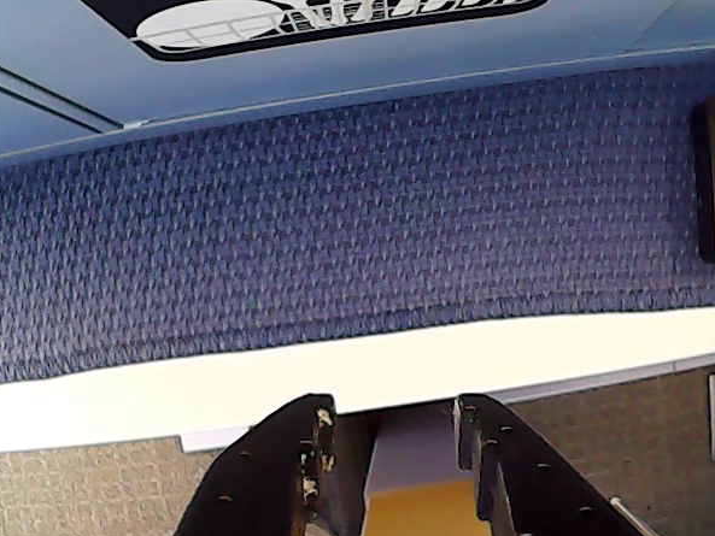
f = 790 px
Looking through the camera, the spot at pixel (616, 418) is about 122.9 cm away.
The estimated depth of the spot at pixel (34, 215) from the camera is 38.9 cm.
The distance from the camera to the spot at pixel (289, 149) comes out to 37.9 cm.
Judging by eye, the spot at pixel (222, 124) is 38.0 cm from the camera.
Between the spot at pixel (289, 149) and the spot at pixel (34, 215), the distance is 13.3 cm.
